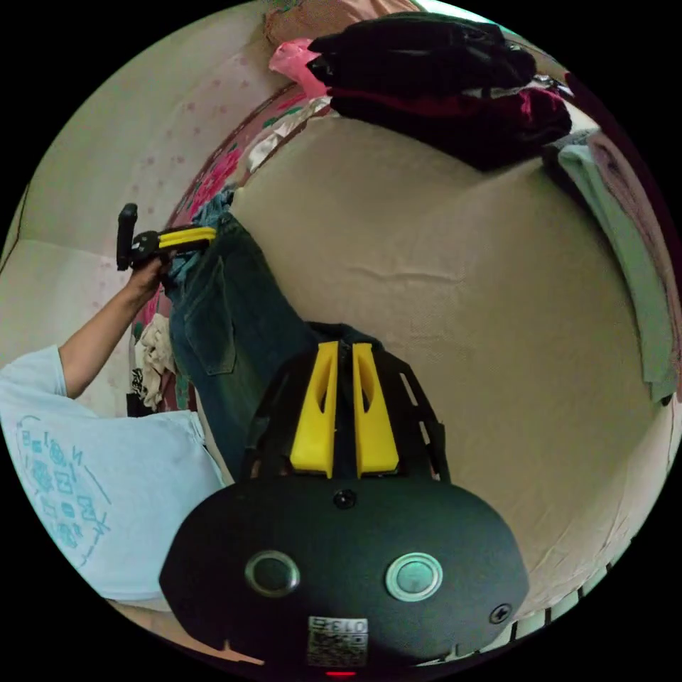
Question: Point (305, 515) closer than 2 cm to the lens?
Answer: No.

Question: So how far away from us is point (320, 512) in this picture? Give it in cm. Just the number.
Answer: 4.0

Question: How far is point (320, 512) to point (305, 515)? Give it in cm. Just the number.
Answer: 0.4

